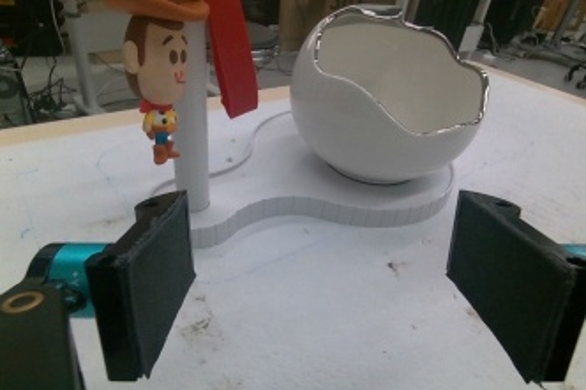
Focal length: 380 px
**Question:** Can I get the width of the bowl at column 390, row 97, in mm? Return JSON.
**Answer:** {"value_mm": 123}

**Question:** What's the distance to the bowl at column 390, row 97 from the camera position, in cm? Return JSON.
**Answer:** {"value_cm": 32.4}

